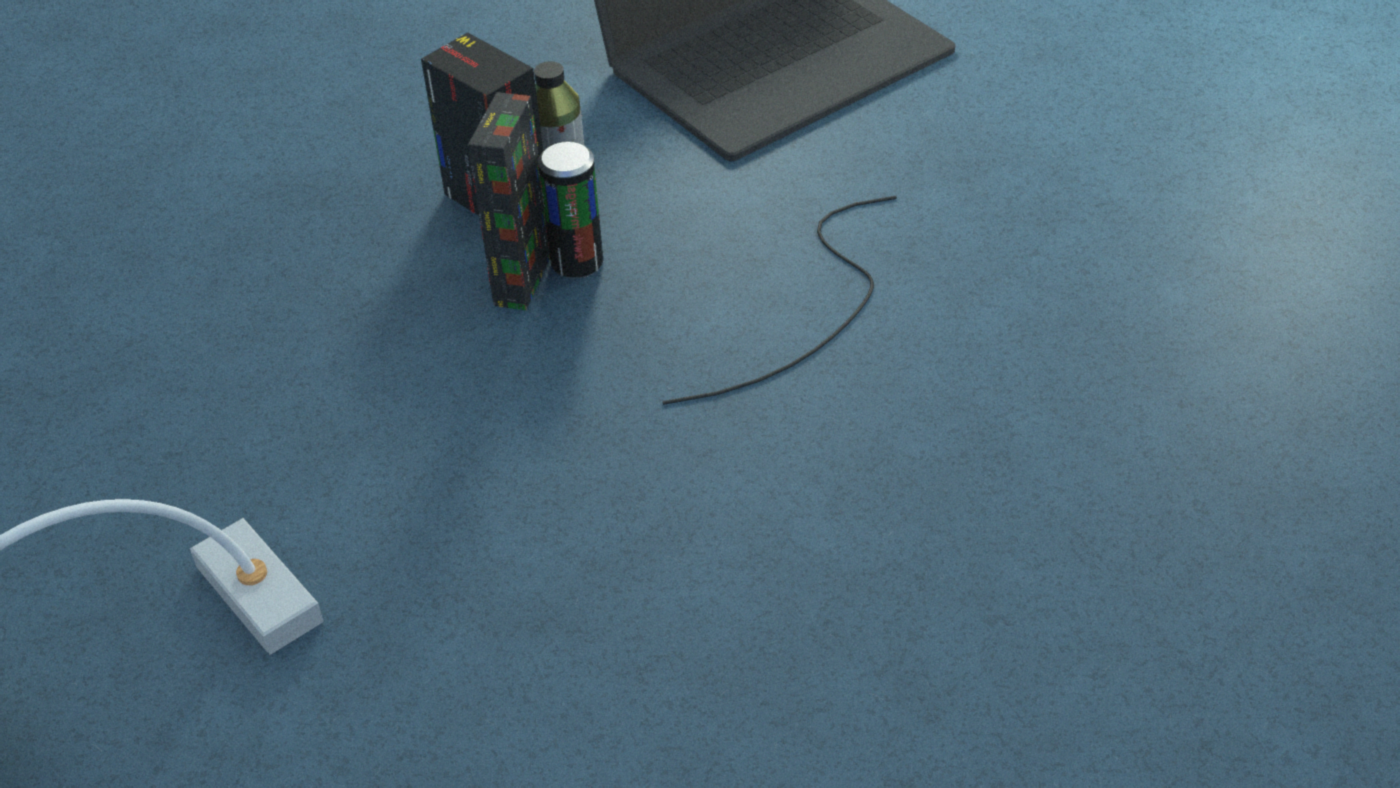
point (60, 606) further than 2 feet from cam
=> yes
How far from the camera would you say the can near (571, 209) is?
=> 5.4 feet
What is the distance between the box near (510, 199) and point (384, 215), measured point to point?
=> 0.9 feet
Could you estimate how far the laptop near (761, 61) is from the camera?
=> 6.4 feet
